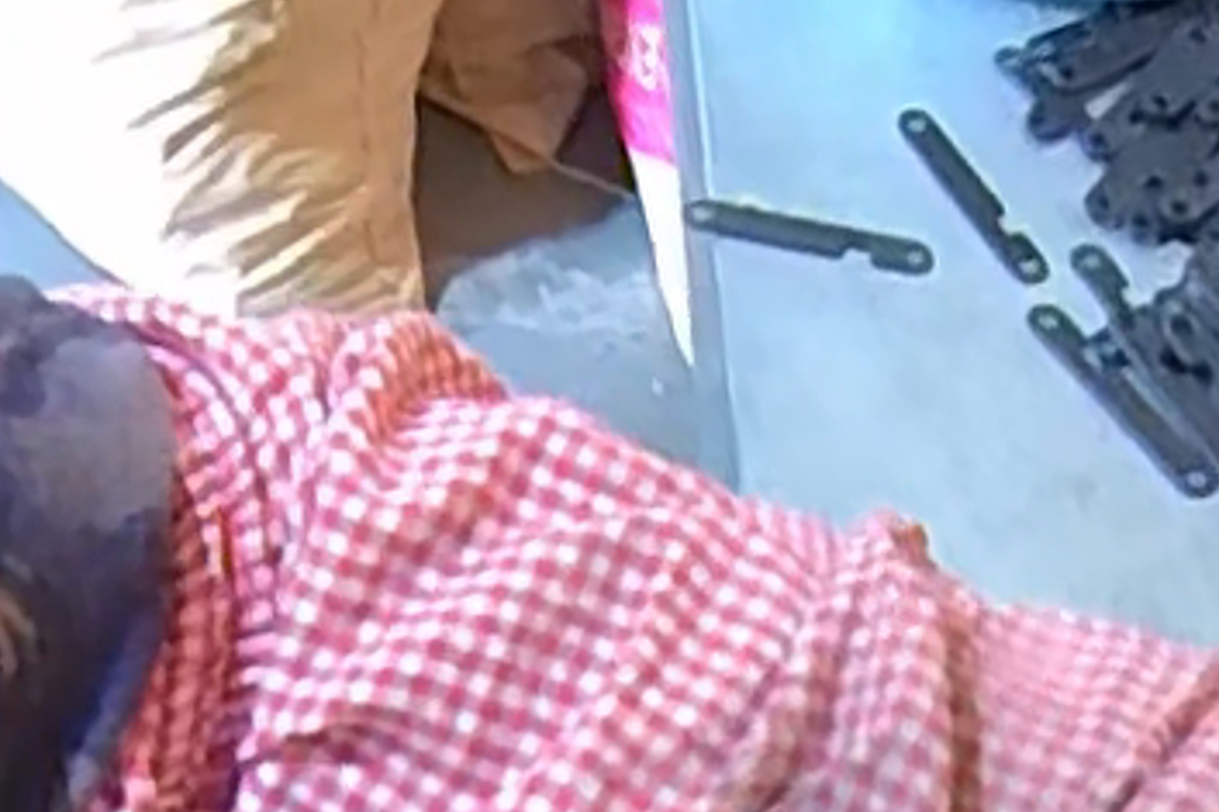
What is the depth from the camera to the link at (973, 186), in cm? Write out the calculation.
Edges: (904, 109), (1041, 285)
Actual size across the line of sight ≈ 4.8 cm
Apparent size = √((1041 − 904)² + (285 − 109)²) = 223 px
Focal length ≈ 2060 px
Distance = focal length × actual size ÷ apparent size = 2060 × 4.8 ÷ 223 = 44.3 cm
